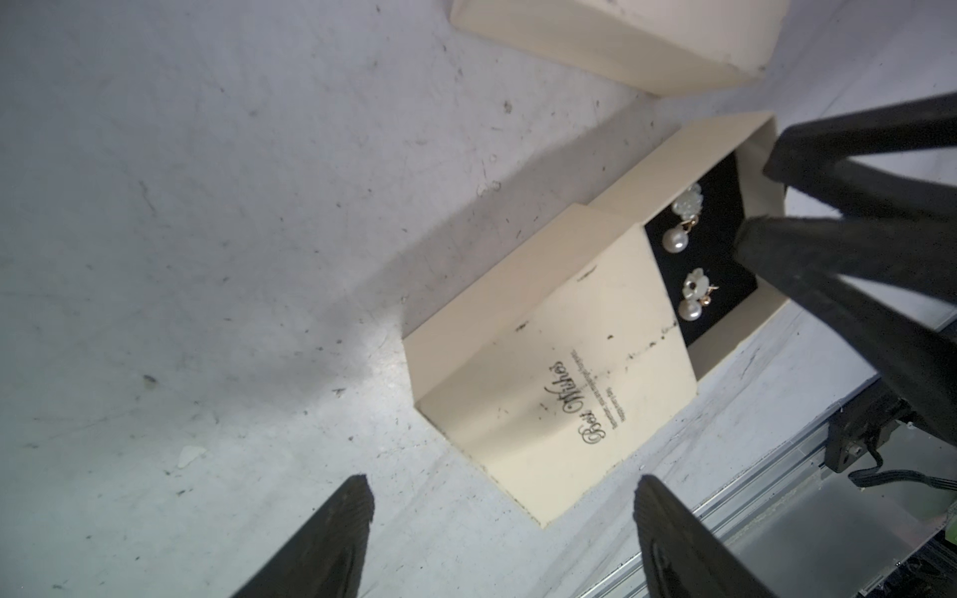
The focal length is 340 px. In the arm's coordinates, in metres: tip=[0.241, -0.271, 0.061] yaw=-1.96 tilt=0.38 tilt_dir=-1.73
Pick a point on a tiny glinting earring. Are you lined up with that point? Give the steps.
Tiny glinting earring: at (696, 289)
Where the gripper would land: (479, 465)
Gap right in the picture ≈ 0.090 m
Gap up in the picture ≈ 0.038 m
Picture right, in the arm's axes = (cos(yaw), sin(yaw)) = (cos(-1.96), sin(-1.96)) = (-0.379, -0.925)
Picture up, in the arm's axes = (-sin(yaw), cos(yaw)) = (0.925, -0.379)
Move = gap right · picture right + gap up · picture up = 0.090 · (-0.379, -0.925) + 0.038 · (0.925, -0.379) = (0.001, -0.098) m
Goal = tip + move = (0.241, -0.271) + (0.001, -0.098) = (0.242, -0.369) m
Length of the move = √(0.001² + (-0.098)²) = 0.098 m
Lined up (within 0.02 m)? 0.098 ≥ 0.02, so no
